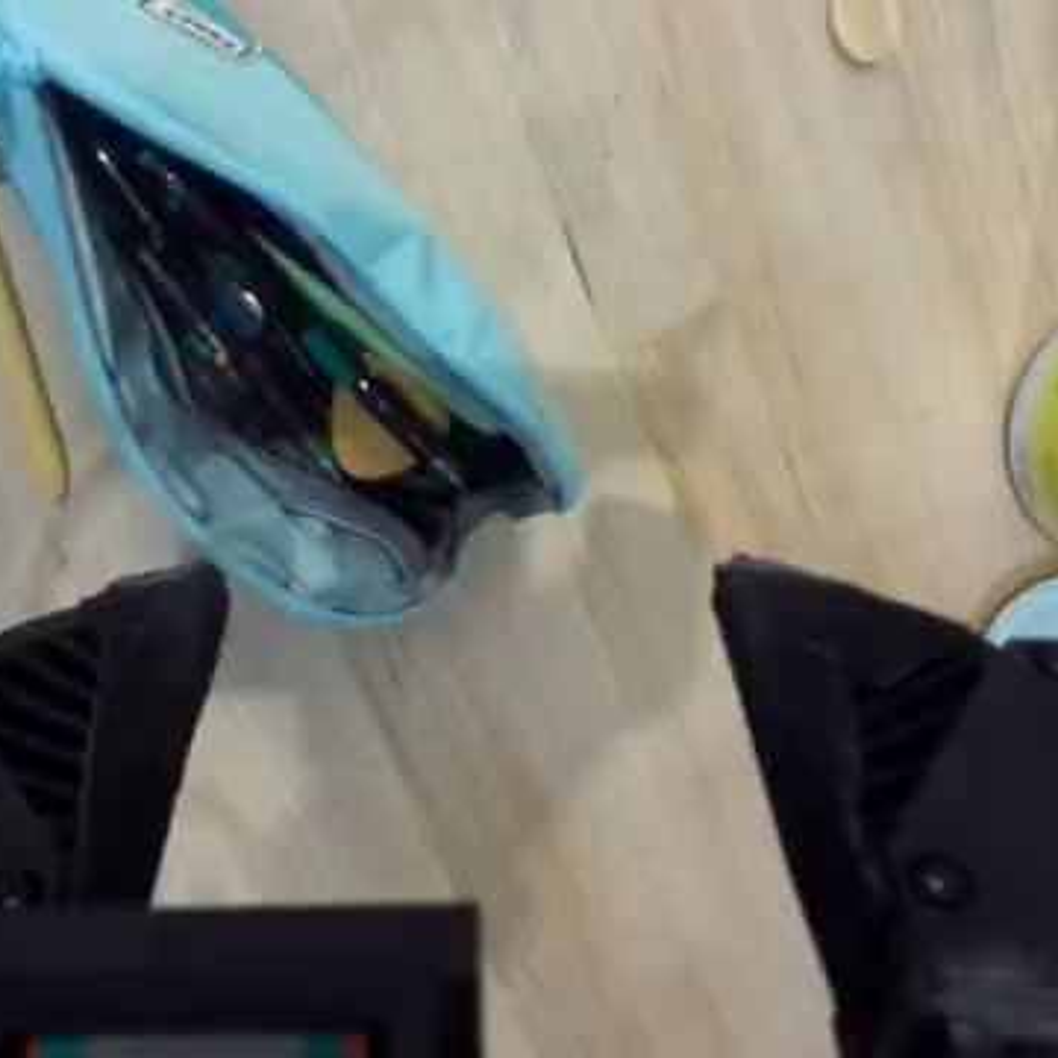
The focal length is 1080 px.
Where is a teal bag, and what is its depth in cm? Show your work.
Position in the image: (160, 60)
Opposite edges: (97, 393), (374, 170)
Apparent span = sqrt((374 - 97)^2 + (393 - 170)^2) = 356 px
Physical span: about 9.9 cm
Depth = focal length * physical span / apparent span = 1080 * 9.9 / 356 = 30.0 cm
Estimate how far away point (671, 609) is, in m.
0.412
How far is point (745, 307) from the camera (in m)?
0.397
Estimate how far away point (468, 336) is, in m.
0.295
